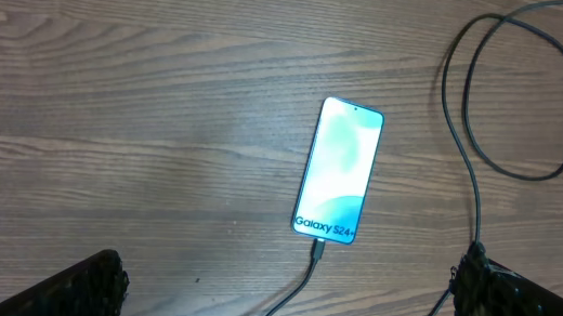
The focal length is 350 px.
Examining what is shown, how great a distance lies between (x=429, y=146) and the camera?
0.427m

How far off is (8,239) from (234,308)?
235 millimetres

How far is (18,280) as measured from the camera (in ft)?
1.172

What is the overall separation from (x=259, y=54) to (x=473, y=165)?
0.301 m

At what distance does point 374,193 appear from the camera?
1.364 feet

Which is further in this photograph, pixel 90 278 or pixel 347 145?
pixel 347 145

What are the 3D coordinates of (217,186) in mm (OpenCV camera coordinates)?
(-69, 31, 387)

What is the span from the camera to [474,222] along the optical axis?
1.436 ft

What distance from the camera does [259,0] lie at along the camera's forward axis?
0.393 meters

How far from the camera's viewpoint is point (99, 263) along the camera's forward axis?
0.289 feet

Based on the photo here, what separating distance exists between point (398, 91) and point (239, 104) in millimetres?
193

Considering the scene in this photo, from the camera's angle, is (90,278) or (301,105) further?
(301,105)

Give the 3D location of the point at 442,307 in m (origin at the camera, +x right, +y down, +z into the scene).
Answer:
(0.199, 0.185, 0.430)

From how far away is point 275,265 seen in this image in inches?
15.65

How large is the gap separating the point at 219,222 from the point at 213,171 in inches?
2.18

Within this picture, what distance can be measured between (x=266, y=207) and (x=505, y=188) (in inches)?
12.27

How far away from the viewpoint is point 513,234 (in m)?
0.447

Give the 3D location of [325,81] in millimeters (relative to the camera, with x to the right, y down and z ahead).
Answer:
(51, -89, 405)

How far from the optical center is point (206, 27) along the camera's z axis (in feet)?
1.260

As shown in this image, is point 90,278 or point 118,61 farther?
point 118,61

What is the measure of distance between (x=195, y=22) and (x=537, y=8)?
45.1 cm
